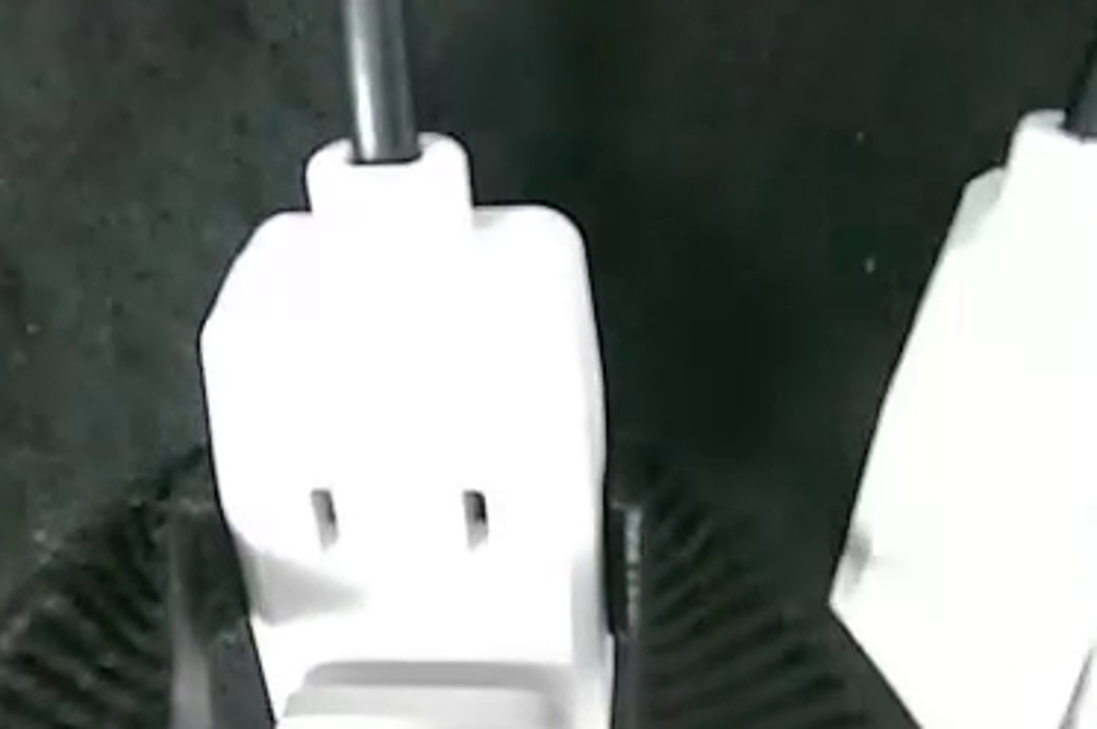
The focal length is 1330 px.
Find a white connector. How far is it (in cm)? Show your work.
Location: (398, 348)
Edge pixels: (251, 597), (600, 565)
Size in pixels = √((600 - 251)² + (597 - 565)²) = 350 px
Actual size ≈ 2.9 cm
Depth = focal length · actual size / size in pixels = 1330 · 2.9 / 350 = 11.0 cm
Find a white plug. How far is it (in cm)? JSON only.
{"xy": [1033, 401], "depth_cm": 10.5}
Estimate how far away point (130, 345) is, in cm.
13.6
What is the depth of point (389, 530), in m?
0.11
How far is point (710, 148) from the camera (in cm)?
12.3
